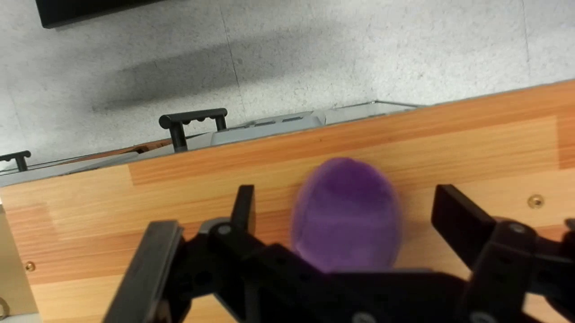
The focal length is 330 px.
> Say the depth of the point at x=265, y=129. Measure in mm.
I'd estimate 309 millimetres.
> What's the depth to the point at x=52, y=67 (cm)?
84.5 centimetres from the camera.
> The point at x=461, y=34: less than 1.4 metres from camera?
Yes
